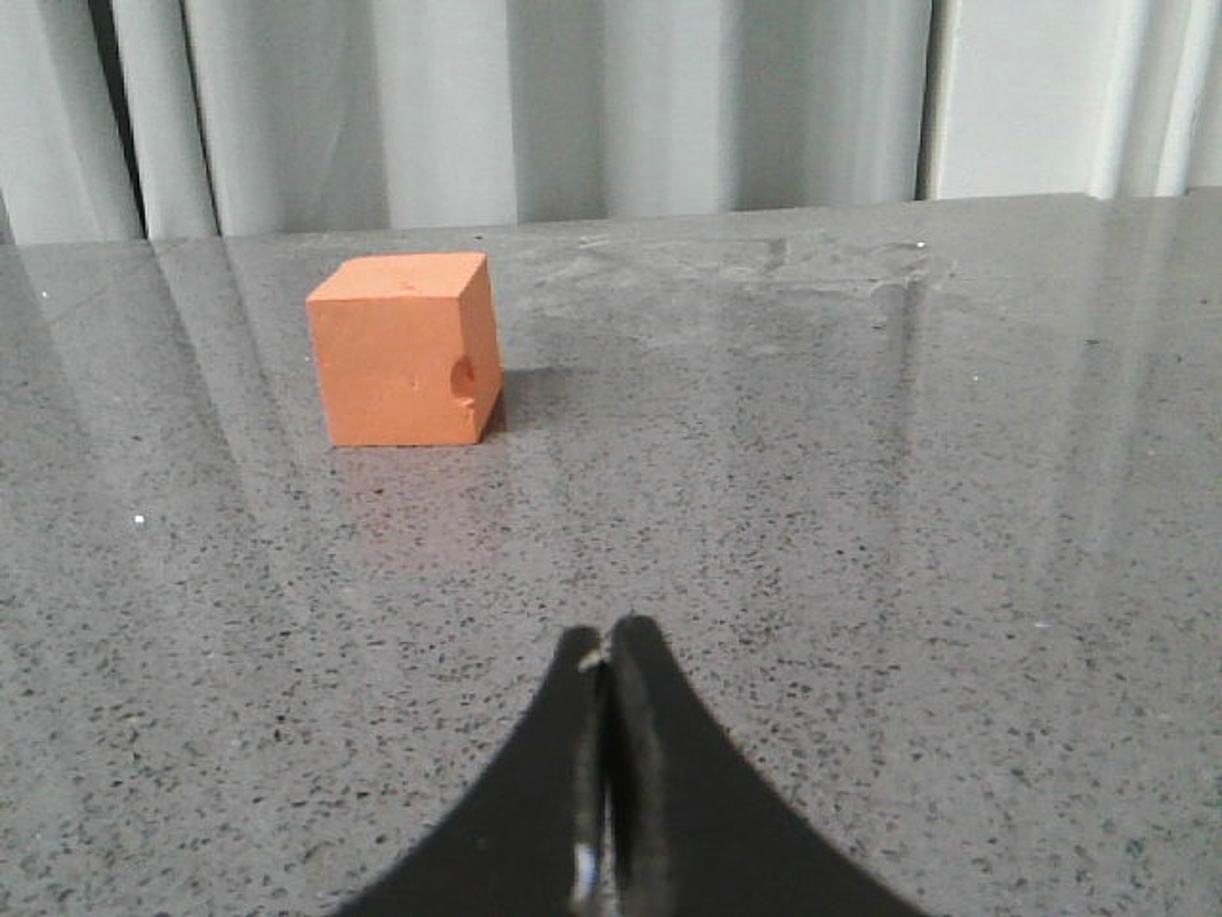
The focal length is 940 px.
the orange cube at (405, 348) span across (metres) = 0.08
estimated depth of the orange cube at (405, 348) (metres) = 0.36
